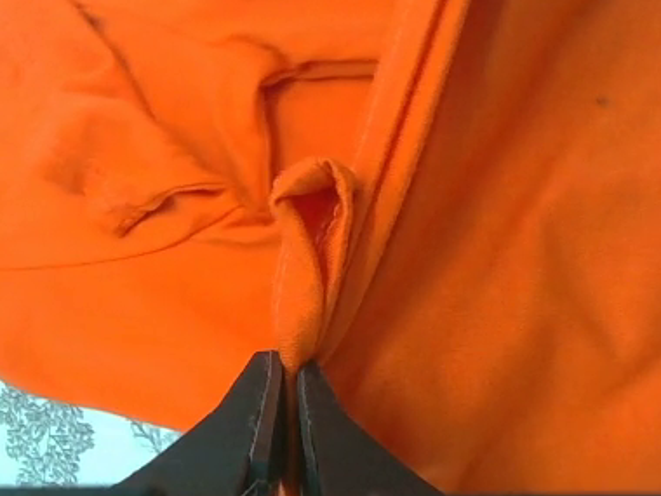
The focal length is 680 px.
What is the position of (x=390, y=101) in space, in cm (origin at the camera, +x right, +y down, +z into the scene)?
(1.3, -3.2, 15.2)

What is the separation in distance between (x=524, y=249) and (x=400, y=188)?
44mm

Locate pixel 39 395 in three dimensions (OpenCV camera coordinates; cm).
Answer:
(-12.1, 6.1, 27.3)

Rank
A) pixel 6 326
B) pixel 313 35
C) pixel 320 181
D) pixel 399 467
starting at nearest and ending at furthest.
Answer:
pixel 399 467 → pixel 320 181 → pixel 313 35 → pixel 6 326

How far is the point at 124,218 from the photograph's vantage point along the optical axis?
247 millimetres

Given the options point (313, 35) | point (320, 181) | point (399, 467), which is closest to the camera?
point (399, 467)

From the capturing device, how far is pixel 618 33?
17.7 cm

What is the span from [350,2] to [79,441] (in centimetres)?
19.7

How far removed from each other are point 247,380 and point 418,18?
85mm

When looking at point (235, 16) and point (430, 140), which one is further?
point (235, 16)

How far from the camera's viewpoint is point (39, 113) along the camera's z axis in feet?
0.878

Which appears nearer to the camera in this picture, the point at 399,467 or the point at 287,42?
the point at 399,467

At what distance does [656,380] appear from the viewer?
0.558 feet

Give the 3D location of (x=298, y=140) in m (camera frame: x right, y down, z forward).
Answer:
(-0.011, -0.036, 0.231)

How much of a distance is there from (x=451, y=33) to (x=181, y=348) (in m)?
0.146

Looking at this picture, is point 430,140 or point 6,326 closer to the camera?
point 430,140

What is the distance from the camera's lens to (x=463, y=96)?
16.4 cm

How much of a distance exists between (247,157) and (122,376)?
3.80 inches

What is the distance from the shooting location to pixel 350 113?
0.223 m

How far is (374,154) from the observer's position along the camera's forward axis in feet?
0.497

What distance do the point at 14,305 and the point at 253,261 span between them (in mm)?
113

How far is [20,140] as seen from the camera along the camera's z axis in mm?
281

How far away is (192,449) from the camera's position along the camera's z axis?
0.291 feet
